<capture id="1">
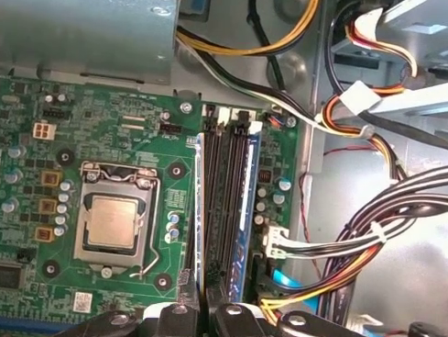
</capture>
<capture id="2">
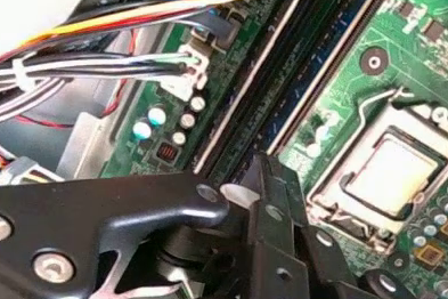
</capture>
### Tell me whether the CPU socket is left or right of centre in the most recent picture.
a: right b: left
a

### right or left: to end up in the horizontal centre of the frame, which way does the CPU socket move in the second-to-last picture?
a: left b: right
b

